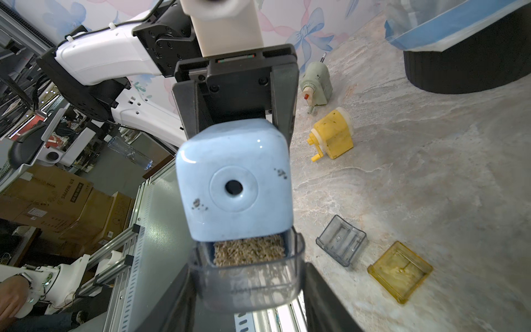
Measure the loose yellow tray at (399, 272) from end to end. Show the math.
True size ≈ 6.2 cm
Endpoints: (384, 287), (416, 254)
Apparent size = √((416 − 384)² + (287 − 254)²) = 46 px
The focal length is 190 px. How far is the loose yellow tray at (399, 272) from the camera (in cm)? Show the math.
Distance from the camera = focal length × true size / apparent size = 190 × 6.2 / 46 = 25.6 cm
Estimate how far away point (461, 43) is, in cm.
27.4
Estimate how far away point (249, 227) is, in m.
0.087
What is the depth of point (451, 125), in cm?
31.6
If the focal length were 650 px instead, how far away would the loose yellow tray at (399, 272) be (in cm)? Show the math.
Distance from the camera = focal length × true size / apparent size = 650 × 6.2 / 46 = 87.6 cm
